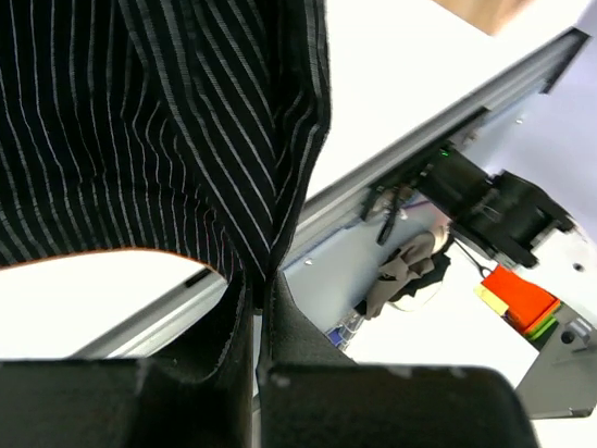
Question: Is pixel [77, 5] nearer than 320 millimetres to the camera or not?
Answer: yes

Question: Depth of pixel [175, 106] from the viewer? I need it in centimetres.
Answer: I'd estimate 13.9 centimetres.

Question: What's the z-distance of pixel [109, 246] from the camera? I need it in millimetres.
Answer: 175 millimetres, roughly.

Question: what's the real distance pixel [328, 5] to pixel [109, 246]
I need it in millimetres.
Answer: Best guess: 151 millimetres.

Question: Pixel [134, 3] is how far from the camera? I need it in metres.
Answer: Maybe 0.125 metres.

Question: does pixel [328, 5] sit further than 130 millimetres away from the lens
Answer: yes

